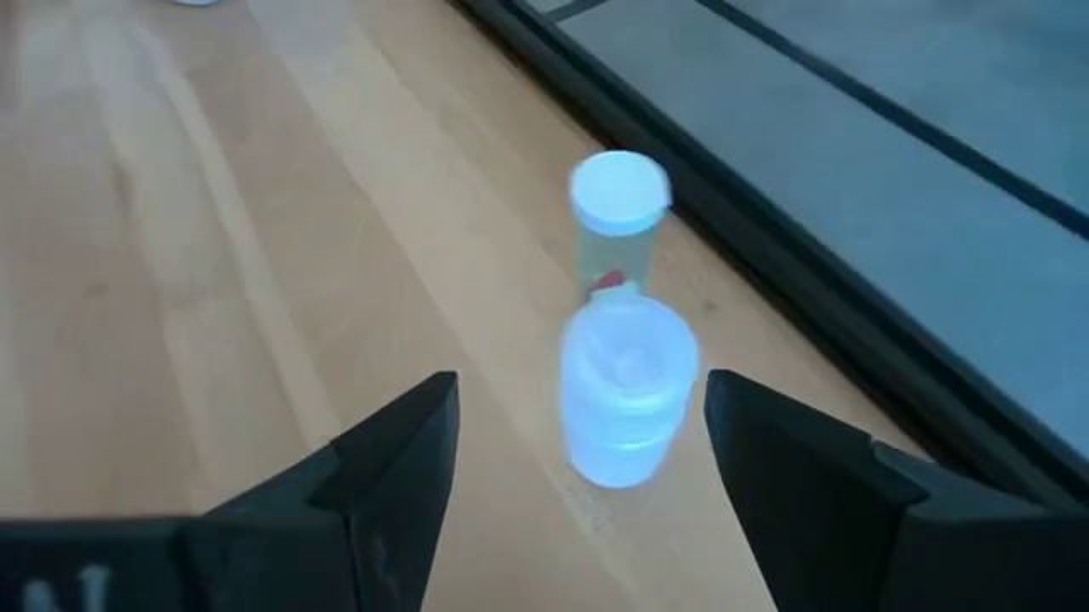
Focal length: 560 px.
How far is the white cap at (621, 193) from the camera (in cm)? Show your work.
Actual span ≈ 2.7 cm
Edge pixels: (570, 193), (669, 193)
Apparent span = 669 − 570 = 99 px
Distance = focal length × actual span ÷ apparent span = 560 × 2.7 ÷ 99 = 15.3 cm
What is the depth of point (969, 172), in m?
1.32
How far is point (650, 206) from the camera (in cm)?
14.8
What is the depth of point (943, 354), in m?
0.17
